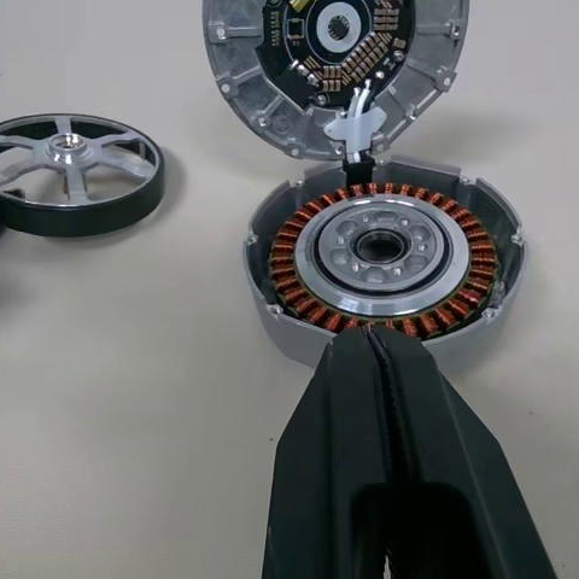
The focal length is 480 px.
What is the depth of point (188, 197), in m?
0.220
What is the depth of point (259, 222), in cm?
17.6
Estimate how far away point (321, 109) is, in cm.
17.2
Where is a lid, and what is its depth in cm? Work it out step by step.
Position in the image: (329, 77)
Edges: (216, 80), (452, 80)
Size in the image = 452 − 216 = 236 px
Real size ≈ 8.5 cm
Depth = focal length × real size / size in the image = 480 × 8.5 / 236 = 17.3 cm
